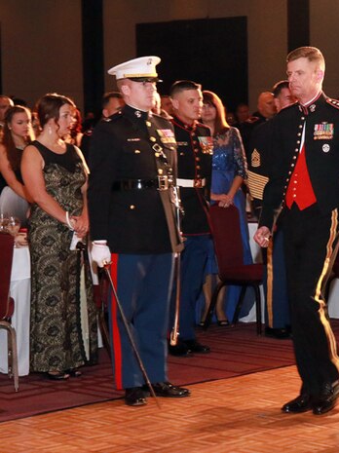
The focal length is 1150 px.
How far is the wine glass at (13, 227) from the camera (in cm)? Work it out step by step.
Edges: (17, 218), (14, 238)
Physical span ≈ 11.6 cm
Apparent span = √((17 − 14)² + (238 − 218)²) = 20 px
Depth = focal length × physical span / apparent span = 1150 × 11.6 / 20 = 667.0 cm
